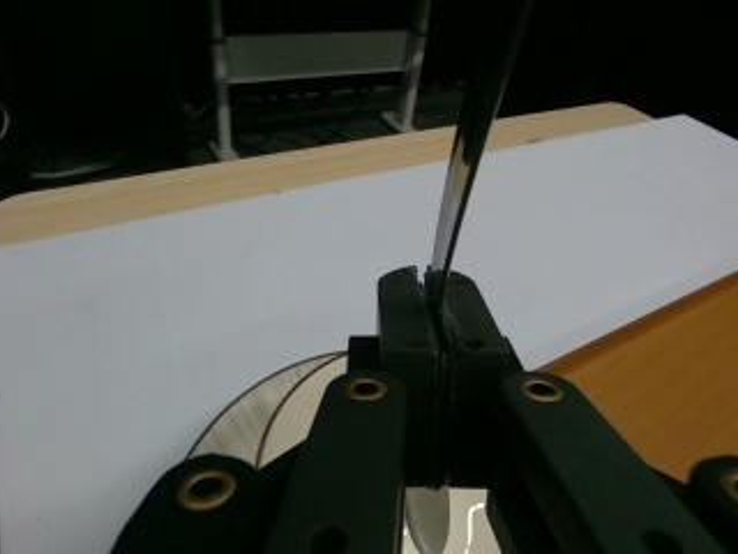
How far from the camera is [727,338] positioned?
344 millimetres

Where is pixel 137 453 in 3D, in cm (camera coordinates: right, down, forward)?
(-11.2, 8.5, 24.2)

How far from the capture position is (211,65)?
1564mm

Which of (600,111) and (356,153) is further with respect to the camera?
(600,111)

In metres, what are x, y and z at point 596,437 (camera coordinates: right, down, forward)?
(0.028, 0.020, 0.061)

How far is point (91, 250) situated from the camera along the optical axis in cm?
34.4

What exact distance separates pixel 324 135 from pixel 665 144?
1.466 metres

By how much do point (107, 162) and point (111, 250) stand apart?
127.2 cm

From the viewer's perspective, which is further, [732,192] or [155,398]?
[732,192]

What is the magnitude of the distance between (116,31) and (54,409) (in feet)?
4.227

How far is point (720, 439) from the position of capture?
27.8cm

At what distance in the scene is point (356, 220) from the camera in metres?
0.404

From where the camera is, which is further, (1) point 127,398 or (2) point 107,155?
(2) point 107,155

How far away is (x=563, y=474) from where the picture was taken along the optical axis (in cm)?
5.5

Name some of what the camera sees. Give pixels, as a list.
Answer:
- handle (467,162)

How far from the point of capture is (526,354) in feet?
1.041

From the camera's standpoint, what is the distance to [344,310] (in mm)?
329

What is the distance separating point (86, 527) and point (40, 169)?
146.9 centimetres
